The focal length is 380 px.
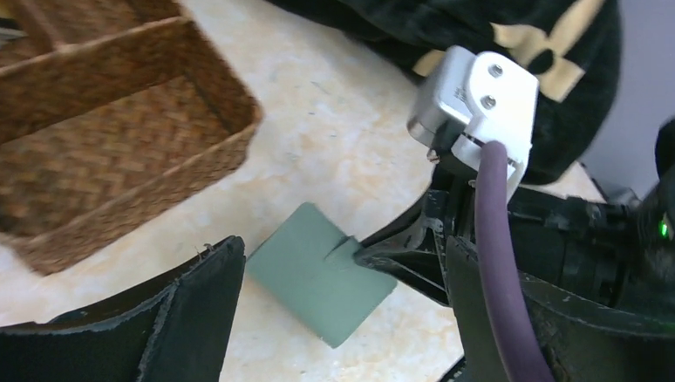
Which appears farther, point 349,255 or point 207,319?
point 349,255

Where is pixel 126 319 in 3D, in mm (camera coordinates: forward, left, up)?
(71, 40, -24)

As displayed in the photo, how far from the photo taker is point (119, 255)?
0.294 metres

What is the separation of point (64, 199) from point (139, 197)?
0.085 m

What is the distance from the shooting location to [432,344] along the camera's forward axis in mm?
379

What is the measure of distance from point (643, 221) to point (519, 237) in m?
0.054

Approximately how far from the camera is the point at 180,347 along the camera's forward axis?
0.093m

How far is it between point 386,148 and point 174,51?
0.794ft

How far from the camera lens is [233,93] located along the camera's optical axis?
326 mm

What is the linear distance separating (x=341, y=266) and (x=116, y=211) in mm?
159

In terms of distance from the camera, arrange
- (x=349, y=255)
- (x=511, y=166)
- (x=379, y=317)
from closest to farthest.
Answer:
1. (x=511, y=166)
2. (x=349, y=255)
3. (x=379, y=317)

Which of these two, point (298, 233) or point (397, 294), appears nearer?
point (298, 233)

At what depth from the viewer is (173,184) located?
0.277m

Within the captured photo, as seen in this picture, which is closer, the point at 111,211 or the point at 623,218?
the point at 623,218

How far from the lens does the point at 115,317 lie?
0.235ft

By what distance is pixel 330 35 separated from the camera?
0.476 metres

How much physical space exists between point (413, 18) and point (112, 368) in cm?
39.7

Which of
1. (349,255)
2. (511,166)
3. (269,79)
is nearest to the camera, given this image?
(511,166)

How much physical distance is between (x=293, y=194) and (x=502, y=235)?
295mm

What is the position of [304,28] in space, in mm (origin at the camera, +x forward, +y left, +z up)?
(463, 40, 199)

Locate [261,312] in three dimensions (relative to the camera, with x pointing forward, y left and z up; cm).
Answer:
(32.3, 6.6, -10.5)

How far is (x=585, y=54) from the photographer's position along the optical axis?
39.4 cm

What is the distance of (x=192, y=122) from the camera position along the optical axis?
0.357m
